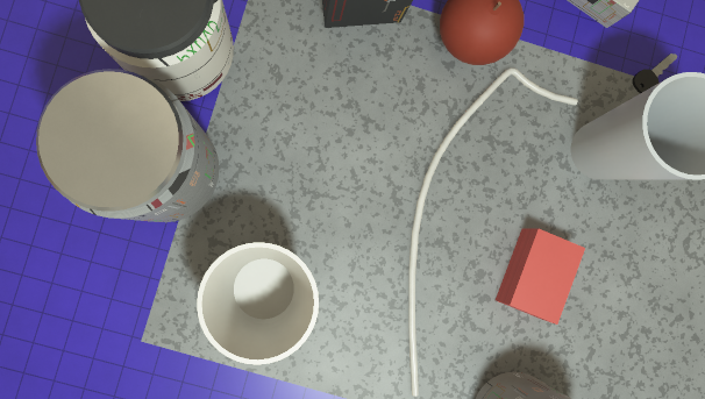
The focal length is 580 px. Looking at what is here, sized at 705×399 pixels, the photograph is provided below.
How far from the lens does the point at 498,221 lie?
1.571ft

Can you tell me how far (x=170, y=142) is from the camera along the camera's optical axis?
1.005 ft

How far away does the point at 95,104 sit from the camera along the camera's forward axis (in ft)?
0.994

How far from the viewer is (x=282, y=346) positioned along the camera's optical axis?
372mm

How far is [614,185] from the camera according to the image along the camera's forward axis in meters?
0.492

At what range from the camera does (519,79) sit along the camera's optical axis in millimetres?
484

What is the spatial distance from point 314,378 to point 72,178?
0.247 meters

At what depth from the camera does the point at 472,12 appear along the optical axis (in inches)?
16.85

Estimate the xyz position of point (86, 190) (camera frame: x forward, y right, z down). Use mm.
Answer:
(300, -141, -5)

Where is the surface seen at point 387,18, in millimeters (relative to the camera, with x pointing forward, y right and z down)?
(464, 28, -146)

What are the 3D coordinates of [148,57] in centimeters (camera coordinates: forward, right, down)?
(34.7, -12.5, -8.7)

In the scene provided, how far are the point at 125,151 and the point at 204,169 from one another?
0.074m

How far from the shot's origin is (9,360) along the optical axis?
42.9cm

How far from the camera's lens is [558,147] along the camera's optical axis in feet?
1.603
